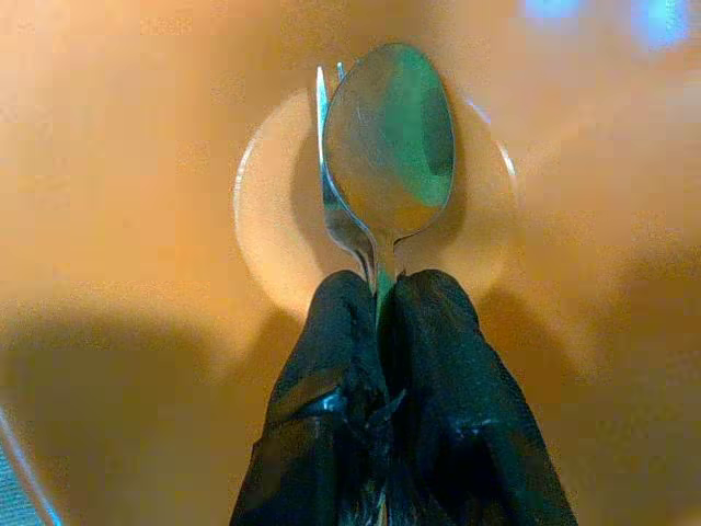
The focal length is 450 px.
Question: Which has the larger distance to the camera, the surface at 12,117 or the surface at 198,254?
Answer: The surface at 198,254

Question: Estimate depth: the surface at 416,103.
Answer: 124 mm

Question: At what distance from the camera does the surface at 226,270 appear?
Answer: 127 mm

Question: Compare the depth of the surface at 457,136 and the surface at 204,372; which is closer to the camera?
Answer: The surface at 204,372

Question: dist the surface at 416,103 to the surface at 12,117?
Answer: 99 mm

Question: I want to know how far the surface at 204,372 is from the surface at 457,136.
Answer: 102 mm

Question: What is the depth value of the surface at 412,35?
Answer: 129 mm

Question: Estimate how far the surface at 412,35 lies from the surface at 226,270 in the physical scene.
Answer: 87 mm

